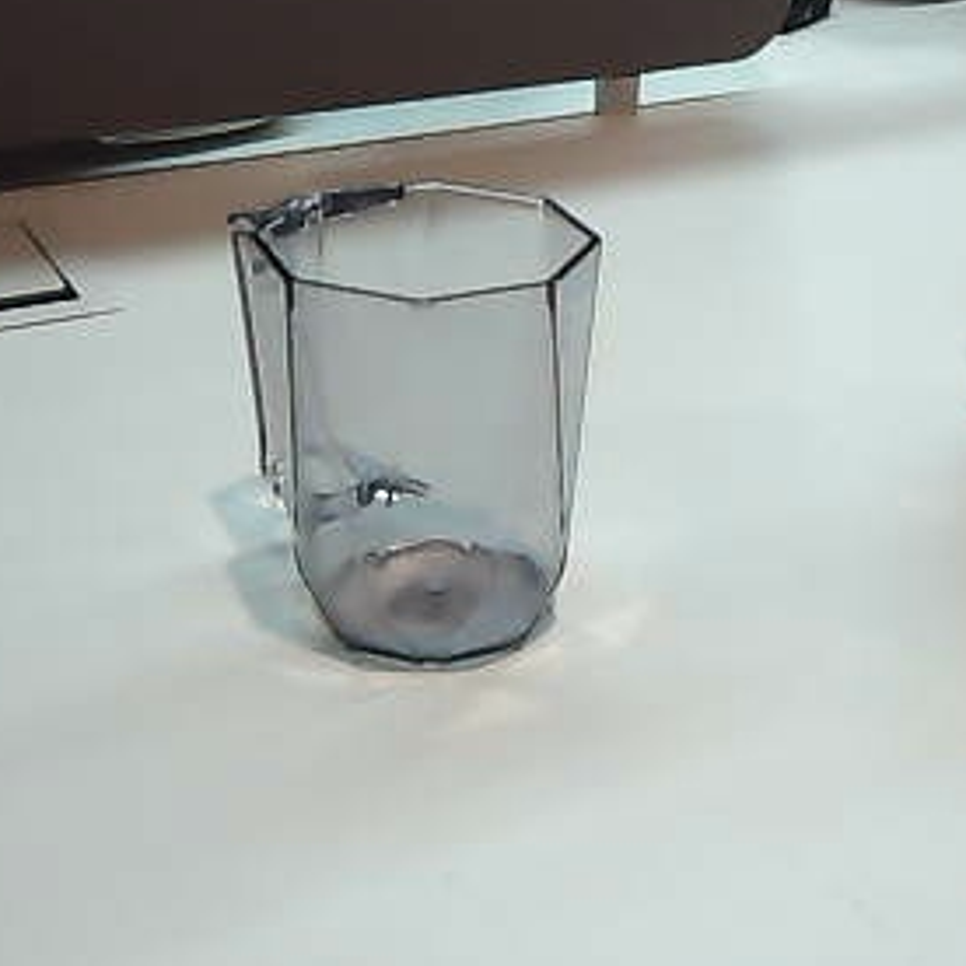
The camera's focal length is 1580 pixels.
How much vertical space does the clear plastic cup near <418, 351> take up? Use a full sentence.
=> As it sits, the clear plastic cup near <418, 351> is 104 millimeters tall.
